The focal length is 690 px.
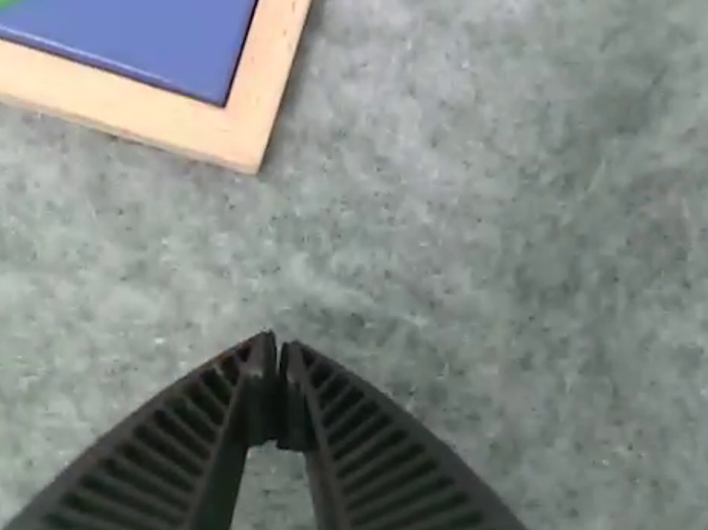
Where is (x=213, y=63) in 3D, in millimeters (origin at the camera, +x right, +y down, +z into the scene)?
(-27, -39, 131)

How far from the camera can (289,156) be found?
0.139 meters

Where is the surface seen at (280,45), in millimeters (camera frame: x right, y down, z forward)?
(-14, -43, 135)

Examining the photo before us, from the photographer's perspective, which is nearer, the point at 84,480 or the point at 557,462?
the point at 84,480

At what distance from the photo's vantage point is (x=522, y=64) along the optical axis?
0.480 feet

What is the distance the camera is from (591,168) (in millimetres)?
147

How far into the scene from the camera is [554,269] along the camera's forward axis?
144 millimetres

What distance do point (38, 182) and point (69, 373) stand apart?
0.037 m

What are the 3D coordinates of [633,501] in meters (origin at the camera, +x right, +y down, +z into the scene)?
(0.056, 0.048, 0.143)

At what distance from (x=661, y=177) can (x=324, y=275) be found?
0.074m

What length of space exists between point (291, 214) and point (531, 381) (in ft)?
0.194

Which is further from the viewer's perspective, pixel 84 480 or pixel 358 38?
pixel 358 38

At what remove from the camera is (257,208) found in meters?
0.137

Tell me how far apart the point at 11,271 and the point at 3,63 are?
0.039 meters

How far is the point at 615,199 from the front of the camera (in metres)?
0.147

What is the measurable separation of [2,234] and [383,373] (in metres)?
0.079

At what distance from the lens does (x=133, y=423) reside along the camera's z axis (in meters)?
0.101

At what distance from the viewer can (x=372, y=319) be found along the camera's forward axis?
5.46 inches

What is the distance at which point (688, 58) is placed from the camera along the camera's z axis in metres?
0.151

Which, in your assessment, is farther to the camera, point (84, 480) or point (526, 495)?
point (526, 495)

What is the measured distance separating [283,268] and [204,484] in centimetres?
5.4
